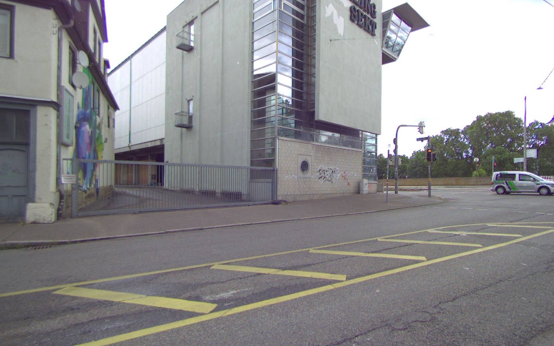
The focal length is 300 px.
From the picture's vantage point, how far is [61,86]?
1645 centimetres

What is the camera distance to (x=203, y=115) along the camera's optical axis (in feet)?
66.6

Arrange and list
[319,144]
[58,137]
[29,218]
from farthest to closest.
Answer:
[319,144] > [58,137] > [29,218]

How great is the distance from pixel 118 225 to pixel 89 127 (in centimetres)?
3800

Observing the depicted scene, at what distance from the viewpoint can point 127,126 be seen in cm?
3187

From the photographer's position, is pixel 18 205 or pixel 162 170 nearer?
pixel 18 205

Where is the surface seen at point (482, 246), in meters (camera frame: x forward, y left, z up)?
(6.36, -4.32, -1.49)

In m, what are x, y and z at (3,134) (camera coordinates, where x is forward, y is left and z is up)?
(8.94, 8.04, 1.08)

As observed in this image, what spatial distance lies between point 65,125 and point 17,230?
11832 millimetres

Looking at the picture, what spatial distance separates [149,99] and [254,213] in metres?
18.1

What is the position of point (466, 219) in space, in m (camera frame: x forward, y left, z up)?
(10.14, -6.34, -1.51)

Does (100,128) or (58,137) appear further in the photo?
(100,128)

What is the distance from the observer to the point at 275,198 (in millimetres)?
18108

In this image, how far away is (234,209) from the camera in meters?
13.0

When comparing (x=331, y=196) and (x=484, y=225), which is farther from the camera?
(x=331, y=196)

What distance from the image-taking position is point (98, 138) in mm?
37464

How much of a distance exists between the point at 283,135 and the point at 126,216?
36.0 ft

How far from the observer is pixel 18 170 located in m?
9.27

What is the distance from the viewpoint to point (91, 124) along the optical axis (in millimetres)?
39347

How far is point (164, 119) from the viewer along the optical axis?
23.1m

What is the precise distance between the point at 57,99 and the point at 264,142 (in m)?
10.8

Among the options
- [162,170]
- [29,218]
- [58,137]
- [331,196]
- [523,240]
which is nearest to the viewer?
[523,240]

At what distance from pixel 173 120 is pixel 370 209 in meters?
15.8
